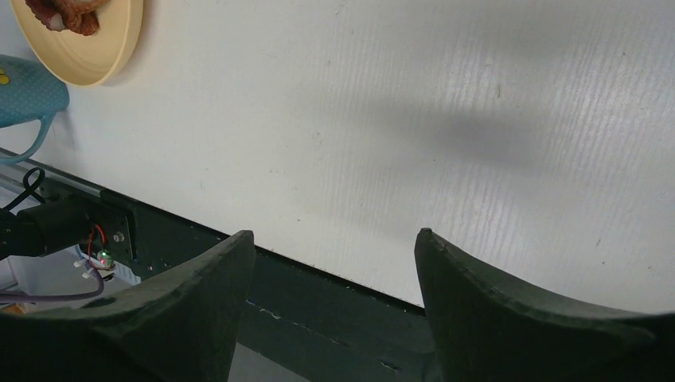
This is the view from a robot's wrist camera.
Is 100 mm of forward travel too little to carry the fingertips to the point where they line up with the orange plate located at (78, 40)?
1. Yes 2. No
1
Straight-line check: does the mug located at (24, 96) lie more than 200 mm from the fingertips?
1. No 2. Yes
2
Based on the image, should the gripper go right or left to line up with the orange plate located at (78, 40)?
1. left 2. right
1
